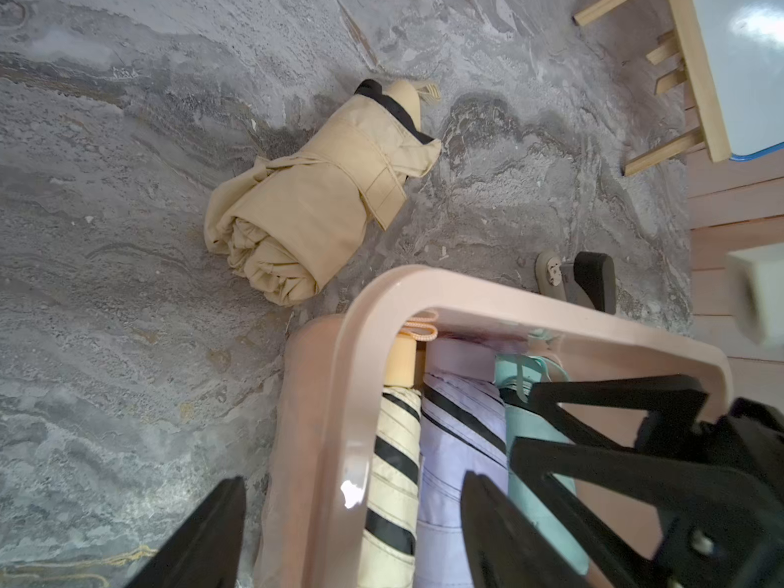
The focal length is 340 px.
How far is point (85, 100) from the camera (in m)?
0.18
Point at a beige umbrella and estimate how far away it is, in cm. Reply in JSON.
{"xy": [287, 216], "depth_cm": 17.4}
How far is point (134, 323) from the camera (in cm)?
19.1
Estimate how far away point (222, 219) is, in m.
0.18
